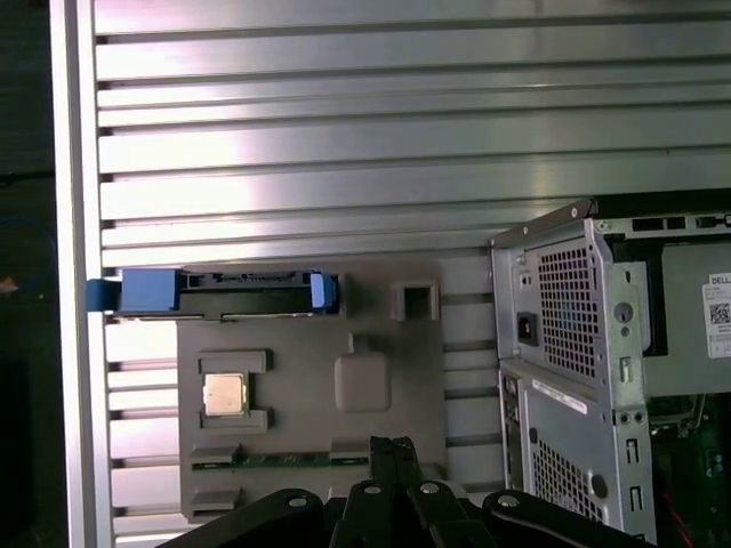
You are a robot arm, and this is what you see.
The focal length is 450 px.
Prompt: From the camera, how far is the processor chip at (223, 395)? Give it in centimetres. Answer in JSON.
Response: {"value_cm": 35}

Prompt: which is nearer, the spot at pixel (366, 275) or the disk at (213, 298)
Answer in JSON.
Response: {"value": "disk at (213, 298)"}

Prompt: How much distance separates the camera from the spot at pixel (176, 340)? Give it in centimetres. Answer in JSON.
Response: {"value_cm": 37}

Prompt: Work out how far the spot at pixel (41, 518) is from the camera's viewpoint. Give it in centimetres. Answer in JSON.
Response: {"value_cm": 115}

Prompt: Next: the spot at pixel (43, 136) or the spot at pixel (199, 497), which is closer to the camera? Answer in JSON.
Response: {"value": "spot at pixel (199, 497)"}

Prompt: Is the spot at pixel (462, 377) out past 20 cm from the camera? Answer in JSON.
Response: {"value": true}

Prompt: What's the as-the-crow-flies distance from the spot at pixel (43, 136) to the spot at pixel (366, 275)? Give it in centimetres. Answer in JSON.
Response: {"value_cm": 123}

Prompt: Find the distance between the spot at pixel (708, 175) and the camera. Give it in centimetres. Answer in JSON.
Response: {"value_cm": 39}

